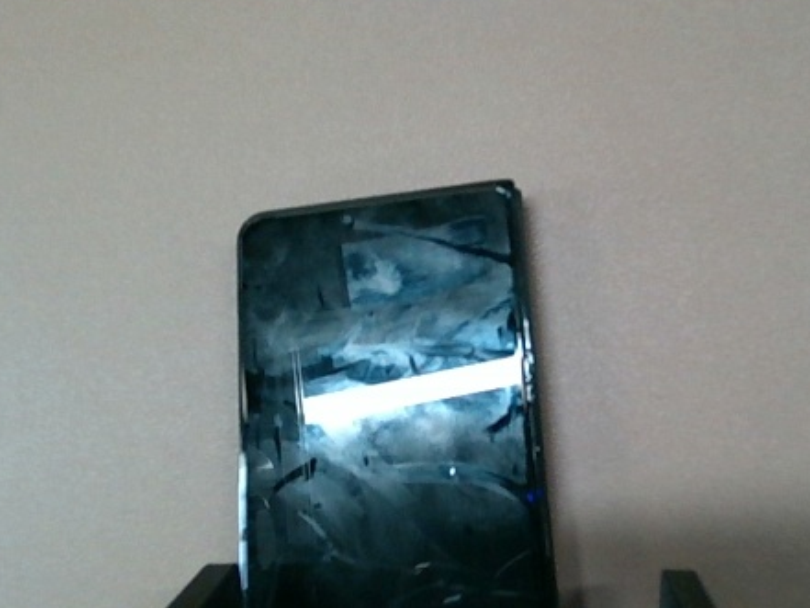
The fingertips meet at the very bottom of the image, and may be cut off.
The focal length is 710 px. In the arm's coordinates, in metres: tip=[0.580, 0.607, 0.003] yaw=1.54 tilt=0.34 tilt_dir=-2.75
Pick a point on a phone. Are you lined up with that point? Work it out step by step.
Phone: at (399, 581)
Spot straight below the gripper: (457, 586)
Gap right in the image ≈ -0.010 m
Gap up in the image ≈ 0.003 m
Image right, in the arm's axes = (cos(yaw), sin(yaw)) = (cos(1.54), sin(1.54)) = (0.031, 1.000)
Image up, in the arm's axes = (-sin(yaw), cos(yaw)) = (-1.000, 0.031)
Move = gap right * image right + gap up * image up = -0.010 * (0.031, 1.000) + 0.003 * (-1.000, 0.031) = (-0.003, -0.010) m
Target = tip + move = (0.580, 0.607) + (-0.003, -0.010) = (0.577, 0.597) m
Distance to move = sqrt((-0.003)^2 + (-0.010)^2) = 0.010 m
Lined up (within 0.02 m)? 0.010 < 0.02, so yes
